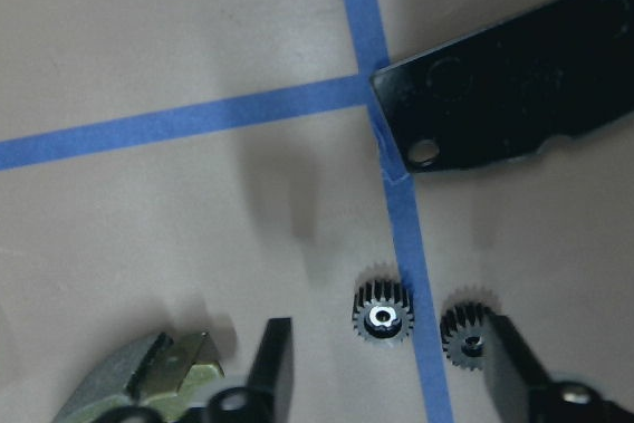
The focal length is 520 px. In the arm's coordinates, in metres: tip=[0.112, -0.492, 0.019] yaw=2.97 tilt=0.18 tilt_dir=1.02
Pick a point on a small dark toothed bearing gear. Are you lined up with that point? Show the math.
Small dark toothed bearing gear: at (382, 316)
Going straight down, the gripper lands at: (386, 307)
Error right in the picture ≈ -0.002 m
Error up in the picture ≈ -0.006 m
Picture right, in the arm's axes = (cos(yaw), sin(yaw)) = (cos(2.97), sin(2.97)) = (-0.985, 0.171)
Picture up, in the arm's axes = (-sin(yaw), cos(yaw)) = (-0.171, -0.985)
Move = error right × picture right + error up × picture up = -0.002 × (-0.985, 0.171) + (-0.006) × (-0.171, -0.985) = (0.003, 0.006) m
Goal = tip + move = (0.112, -0.492) + (0.003, 0.006) = (0.115, -0.486) m
Length of the move = √(0.003² + 0.006²) = 0.007 m
Lined up (within 0.02 m)? 0.007 < 0.02, so yes
